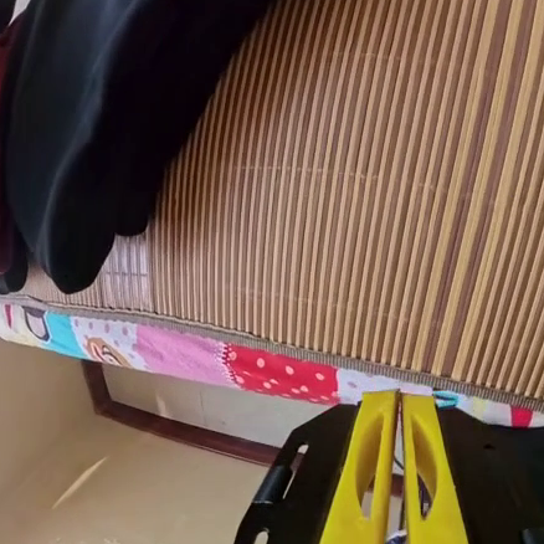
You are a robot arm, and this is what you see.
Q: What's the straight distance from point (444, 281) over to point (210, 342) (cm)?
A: 31.7 centimeters
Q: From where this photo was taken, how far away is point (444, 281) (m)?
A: 0.348 meters
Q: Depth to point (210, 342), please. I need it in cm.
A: 49.6 centimeters
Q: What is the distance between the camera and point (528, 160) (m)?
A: 0.294 meters
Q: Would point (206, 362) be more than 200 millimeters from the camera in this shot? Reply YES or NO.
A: YES
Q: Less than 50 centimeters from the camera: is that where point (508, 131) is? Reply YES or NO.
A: YES
